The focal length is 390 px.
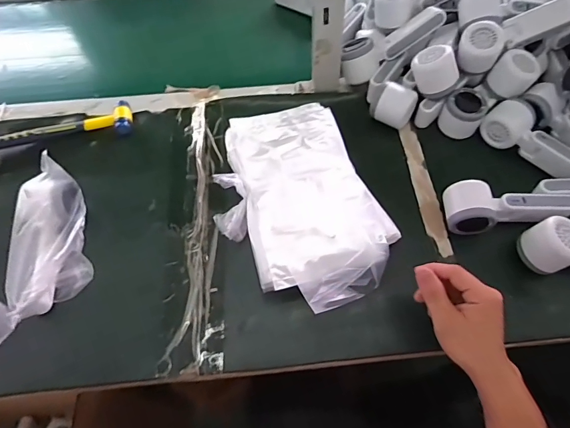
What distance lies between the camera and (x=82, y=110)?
65.4 cm

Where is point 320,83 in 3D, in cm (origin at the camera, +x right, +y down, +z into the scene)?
(5.6, -20.3, 61.0)

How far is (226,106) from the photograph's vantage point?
613 mm

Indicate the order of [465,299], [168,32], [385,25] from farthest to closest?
[168,32] → [385,25] → [465,299]

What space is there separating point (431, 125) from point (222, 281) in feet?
1.28

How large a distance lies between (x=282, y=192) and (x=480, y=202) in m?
0.26

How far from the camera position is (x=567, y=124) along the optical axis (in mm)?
543

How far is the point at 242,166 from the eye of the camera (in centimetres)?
50.6

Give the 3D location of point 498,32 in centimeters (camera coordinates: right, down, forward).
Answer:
(30.2, -25.6, 53.8)

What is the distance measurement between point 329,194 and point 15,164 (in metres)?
0.47

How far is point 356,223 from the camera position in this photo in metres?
0.46

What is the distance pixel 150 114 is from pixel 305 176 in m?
0.30

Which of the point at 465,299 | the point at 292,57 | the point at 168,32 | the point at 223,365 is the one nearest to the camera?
the point at 465,299

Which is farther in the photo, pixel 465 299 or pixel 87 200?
pixel 87 200

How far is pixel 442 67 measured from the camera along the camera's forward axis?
0.54 m

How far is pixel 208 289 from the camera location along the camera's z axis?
485 mm

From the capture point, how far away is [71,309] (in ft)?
1.62

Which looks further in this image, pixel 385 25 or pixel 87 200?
pixel 385 25

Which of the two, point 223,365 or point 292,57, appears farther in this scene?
point 292,57

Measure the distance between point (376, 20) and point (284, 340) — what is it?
514 millimetres

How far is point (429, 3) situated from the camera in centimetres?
60.5

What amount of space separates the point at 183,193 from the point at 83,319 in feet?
0.66

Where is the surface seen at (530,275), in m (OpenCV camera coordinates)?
(0.316, 0.079, 0.488)
